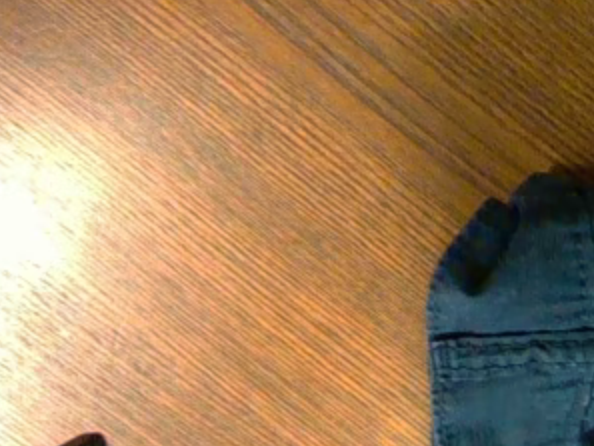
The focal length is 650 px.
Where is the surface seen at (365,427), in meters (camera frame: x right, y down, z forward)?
(0.023, 0.068, 0.216)

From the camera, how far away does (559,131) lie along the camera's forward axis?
175 millimetres

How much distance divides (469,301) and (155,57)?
126mm

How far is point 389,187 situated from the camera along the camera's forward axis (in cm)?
19.5

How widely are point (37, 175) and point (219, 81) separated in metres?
0.072

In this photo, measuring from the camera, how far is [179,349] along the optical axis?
23.2 centimetres

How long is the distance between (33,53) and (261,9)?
0.076m

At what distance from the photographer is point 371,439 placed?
0.708 feet

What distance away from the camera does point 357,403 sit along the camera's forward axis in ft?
0.705

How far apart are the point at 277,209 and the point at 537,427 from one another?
0.102 meters

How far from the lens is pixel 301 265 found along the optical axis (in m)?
0.210

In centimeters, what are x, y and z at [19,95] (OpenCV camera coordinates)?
(-8.6, -4.0, 22.9)

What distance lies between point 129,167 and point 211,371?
0.072 meters

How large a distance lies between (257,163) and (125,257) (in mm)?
57

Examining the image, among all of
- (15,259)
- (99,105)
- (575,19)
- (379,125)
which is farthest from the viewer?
(15,259)

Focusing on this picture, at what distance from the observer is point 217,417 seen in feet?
0.765

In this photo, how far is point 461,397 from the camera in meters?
0.152

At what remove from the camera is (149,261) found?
0.747 feet

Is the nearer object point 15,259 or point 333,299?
point 333,299

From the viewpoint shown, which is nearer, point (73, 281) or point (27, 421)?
point (73, 281)

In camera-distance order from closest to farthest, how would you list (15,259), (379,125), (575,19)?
(575,19) < (379,125) < (15,259)

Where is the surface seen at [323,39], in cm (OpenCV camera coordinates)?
(0.8, -5.3, 19.3)

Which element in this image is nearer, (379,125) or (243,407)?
(379,125)
